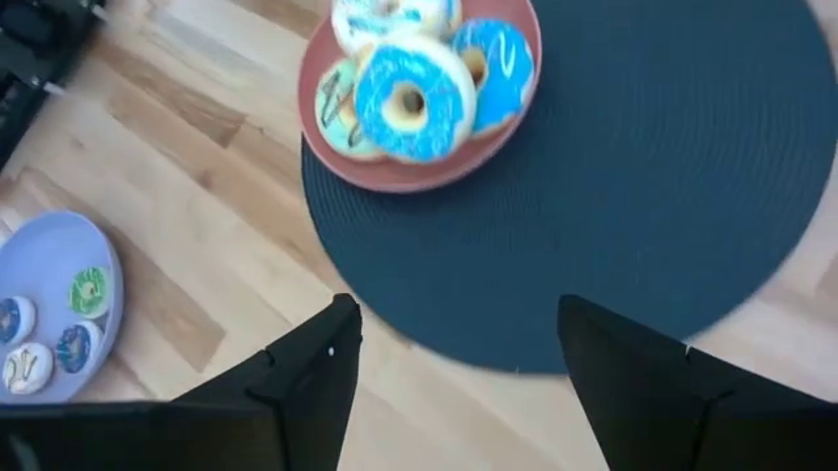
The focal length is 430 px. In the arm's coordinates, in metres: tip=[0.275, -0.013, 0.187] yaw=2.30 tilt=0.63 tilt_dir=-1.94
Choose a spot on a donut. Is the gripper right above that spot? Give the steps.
Donut: pixel (414, 87)
Spot straight below the gripper: (525, 316)
Gap right in the picture: about -0.055 m
Gap up in the picture: about 0.139 m
Picture right, in the arm's axes = (cos(yaw), sin(yaw)) = (cos(2.30), sin(2.30)) = (-0.666, 0.746)
Picture up, in the arm's axes = (-sin(yaw), cos(yaw)) = (-0.746, -0.666)
Move = gap right * picture right + gap up * picture up = -0.055 * (-0.666, 0.746) + 0.139 * (-0.746, -0.666) = (-0.067, -0.134) m
Goal = tip + move = (0.275, -0.013) + (-0.067, -0.134) = (0.208, -0.147) m
Length of the move = sqrt((-0.067)^2 + (-0.134)^2) = 0.150 m
Lined up (within 0.02 m)? 0.150 >= 0.02, so no
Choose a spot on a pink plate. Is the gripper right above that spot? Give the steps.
Pink plate: pixel (385, 175)
Spot straight below the gripper: (525, 316)
Gap right in the picture: about -0.096 m
Gap up in the picture: about 0.103 m
Picture right, in the arm's axes = (cos(yaw), sin(yaw)) = (cos(2.30), sin(2.30)) = (-0.666, 0.746)
Picture up, in the arm's axes = (-sin(yaw), cos(yaw)) = (-0.746, -0.666)
Move = gap right * picture right + gap up * picture up = -0.096 * (-0.666, 0.746) + 0.103 * (-0.746, -0.666) = (-0.013, -0.140) m
Goal = tip + move = (0.275, -0.013) + (-0.013, -0.140) = (0.262, -0.153) m
Length of the move = sqrt((-0.013)^2 + (-0.140)^2) = 0.141 m
Lined up (within 0.02 m)? 0.141 >= 0.02, so no
